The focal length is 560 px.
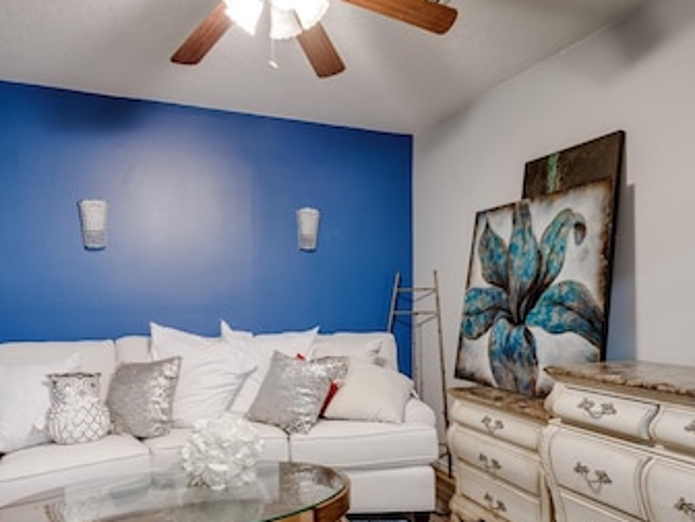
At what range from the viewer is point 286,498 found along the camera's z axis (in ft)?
6.60

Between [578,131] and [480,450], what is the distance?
65.6 inches

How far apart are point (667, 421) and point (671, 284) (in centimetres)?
81

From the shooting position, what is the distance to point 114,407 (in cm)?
277

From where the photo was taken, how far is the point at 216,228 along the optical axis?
3.76m

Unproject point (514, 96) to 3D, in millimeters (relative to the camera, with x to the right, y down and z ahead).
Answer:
(969, -945, 3318)

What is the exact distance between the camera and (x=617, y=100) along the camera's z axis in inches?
105

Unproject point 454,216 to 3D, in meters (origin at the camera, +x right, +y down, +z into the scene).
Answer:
(0.73, -0.29, 3.85)

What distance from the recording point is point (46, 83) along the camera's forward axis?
134 inches

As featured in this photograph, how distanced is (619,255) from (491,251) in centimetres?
79

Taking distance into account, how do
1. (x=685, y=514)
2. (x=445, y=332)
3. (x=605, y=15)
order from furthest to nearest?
(x=445, y=332) → (x=605, y=15) → (x=685, y=514)

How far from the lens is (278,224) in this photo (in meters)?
3.93

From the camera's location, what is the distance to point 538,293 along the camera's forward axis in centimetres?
284

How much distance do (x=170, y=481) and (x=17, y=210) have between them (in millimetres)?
2060

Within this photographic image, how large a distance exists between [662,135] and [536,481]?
1576 mm

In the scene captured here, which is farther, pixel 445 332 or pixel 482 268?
pixel 445 332

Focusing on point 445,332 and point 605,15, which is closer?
point 605,15

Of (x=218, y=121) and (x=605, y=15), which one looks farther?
(x=218, y=121)

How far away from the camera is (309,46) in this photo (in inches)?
87.3

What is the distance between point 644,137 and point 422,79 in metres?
1.33

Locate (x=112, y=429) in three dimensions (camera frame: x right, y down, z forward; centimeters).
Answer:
(-117, 85, 273)

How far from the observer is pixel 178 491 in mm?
2066

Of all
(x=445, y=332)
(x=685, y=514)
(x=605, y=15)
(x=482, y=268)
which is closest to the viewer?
(x=685, y=514)
